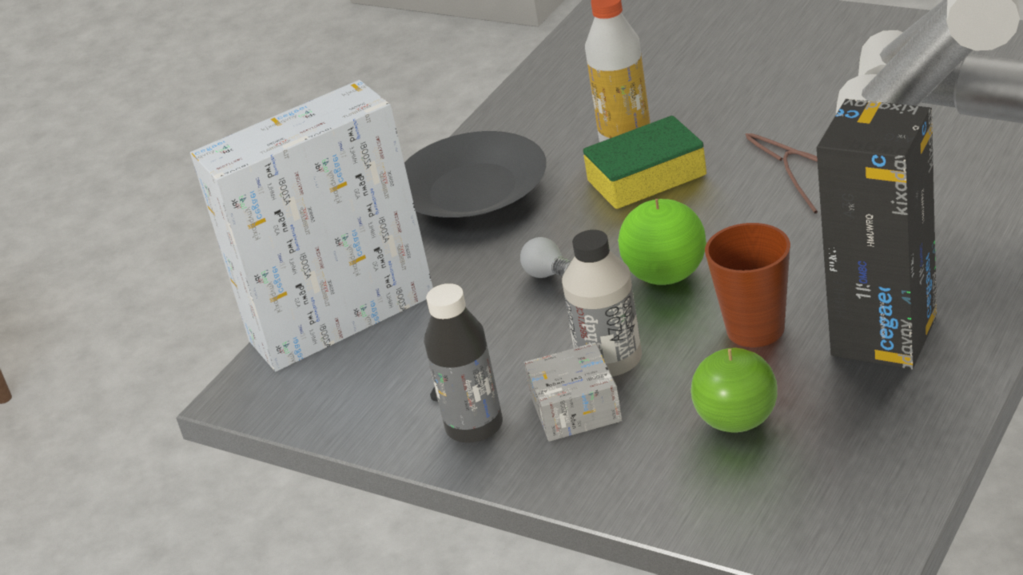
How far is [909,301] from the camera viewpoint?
1.453m

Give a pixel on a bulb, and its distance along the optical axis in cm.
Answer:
(543, 258), 165.9 cm

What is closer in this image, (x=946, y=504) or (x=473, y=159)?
(x=946, y=504)

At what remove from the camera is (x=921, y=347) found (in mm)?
1513

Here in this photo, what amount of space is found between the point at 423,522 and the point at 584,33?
956 millimetres

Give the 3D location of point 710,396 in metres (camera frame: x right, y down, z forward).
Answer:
(0.160, 0.088, 1.435)

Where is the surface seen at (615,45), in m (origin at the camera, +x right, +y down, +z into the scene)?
(0.103, -0.240, 1.773)

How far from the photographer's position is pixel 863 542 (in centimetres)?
134.6

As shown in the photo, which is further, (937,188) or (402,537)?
(402,537)

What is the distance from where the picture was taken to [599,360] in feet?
4.945

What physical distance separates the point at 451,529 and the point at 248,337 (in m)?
1.089

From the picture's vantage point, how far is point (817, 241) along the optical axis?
5.451ft

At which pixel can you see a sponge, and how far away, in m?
(645, 161), 1.746 m

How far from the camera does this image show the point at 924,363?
1499mm

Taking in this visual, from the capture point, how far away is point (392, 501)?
2.772 meters

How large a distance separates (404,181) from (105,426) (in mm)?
1582

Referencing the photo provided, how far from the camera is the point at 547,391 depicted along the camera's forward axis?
58.47 inches

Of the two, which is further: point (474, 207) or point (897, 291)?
point (474, 207)

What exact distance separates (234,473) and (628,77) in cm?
133.2
